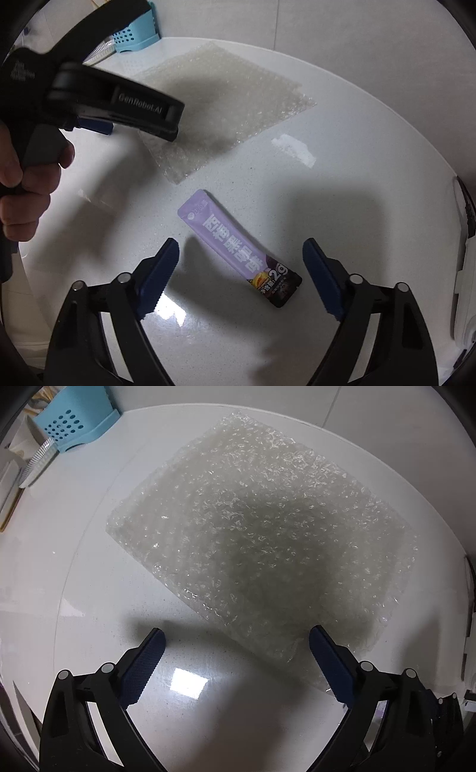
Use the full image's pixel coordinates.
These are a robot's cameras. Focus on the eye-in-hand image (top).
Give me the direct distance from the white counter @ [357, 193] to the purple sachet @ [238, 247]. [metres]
0.114 metres or so.
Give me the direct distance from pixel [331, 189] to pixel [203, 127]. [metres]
0.131 metres or so.
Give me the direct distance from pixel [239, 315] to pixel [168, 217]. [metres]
0.091 metres or so.
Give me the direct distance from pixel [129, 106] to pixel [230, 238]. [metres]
0.104 metres or so.
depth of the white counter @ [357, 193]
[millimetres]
141 millimetres.
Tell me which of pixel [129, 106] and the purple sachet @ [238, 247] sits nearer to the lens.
Pixel [129, 106] is in front.
